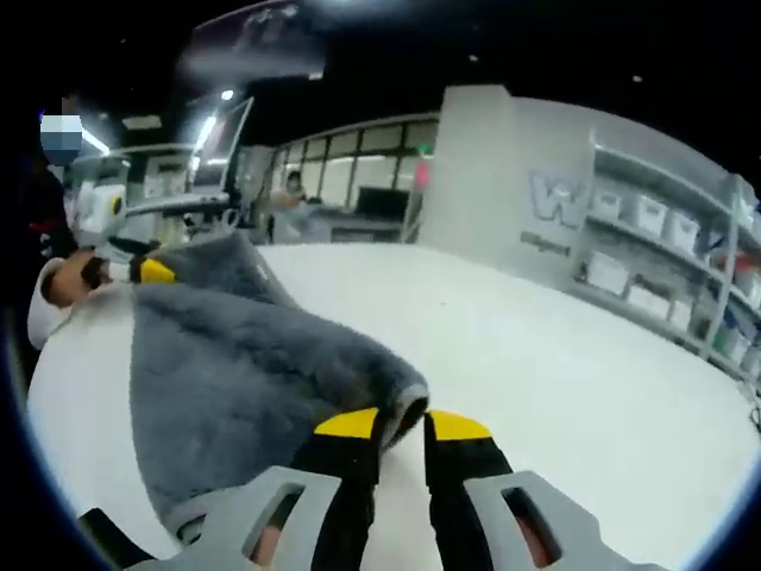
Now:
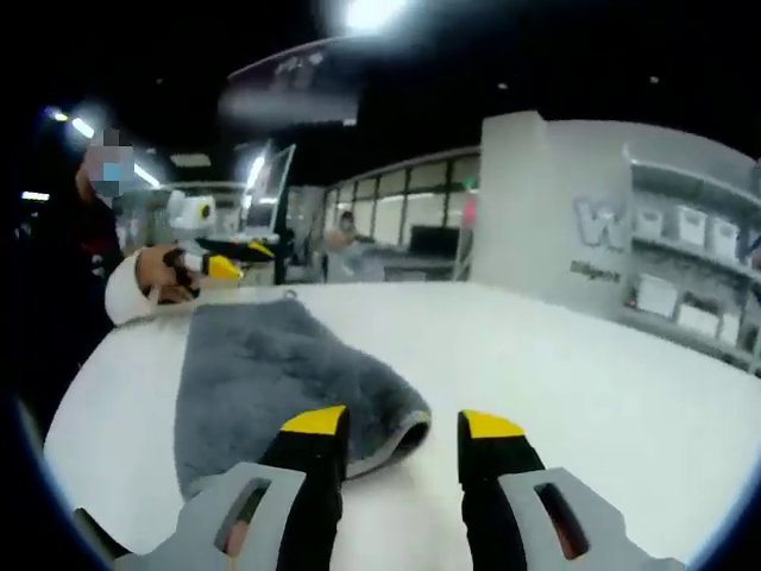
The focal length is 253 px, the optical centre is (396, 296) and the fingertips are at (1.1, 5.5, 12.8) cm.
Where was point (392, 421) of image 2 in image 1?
[389, 398]
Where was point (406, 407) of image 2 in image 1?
[401, 380]
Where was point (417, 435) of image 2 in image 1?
[416, 412]
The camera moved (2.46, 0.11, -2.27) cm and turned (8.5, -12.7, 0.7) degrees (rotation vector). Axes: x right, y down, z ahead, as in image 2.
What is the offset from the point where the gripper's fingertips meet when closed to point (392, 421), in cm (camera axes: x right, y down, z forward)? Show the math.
Same point in image 1: (389, 398)
Lens distortion: small
Corrected for the turn = (389, 398) rotated by (-8.5, 12.7, -0.7) degrees = (449, 447)
Disparity in x = 449 - 392 = 57 px
Pixels from centre = 449 - 396 = 53 px
Depth = (focal length * move right - pixels from centre * move ahead) / disparity = (253 * 2.46 - 53 * (-2.27)) / 57 = (622.38 - (-120.31)) / 57 = 742.69 / 57 = 13.0 cm
Right of the camera ≈ -0.2 cm
Down from the camera ≈ 7.1 cm
From the fingertips = (right, down, depth) - fingertips = (-0.2, 7.1, 13.0) - (1.1, 5.5, 12.8) = (-1.3, 1.6, 0.2) cm
Would closing now pinch that exact spot? maybe
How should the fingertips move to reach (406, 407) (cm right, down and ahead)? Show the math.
Same point in image 1: (401, 380)
Lens distortion: small
Corrected for the turn = (401, 380) rotated by (-8.5, 12.7, -0.7) degrees = (462, 427)
Disparity in x = 462 - 406 = 56 px
Pixels from centre = 462 - 396 = 66 px
Depth = (focal length * move right - pixels from centre * move ahead) / disparity = (253 * 2.46 - 66 * (-2.27)) / 56 = (622.38 - (-149.82)) / 56 = 772.2 / 56 = 13.8 cm
Right of the camera ≈ 0.5 cm
Down from the camera ≈ 6.5 cm
From the fingertips = (right, down, depth) - fingertips = (0.5, 6.5, 13.8) - (1.1, 5.5, 12.8) = (-0.6, 1.0, 1.0) cm
Would closing now pinch that exact spot? maybe
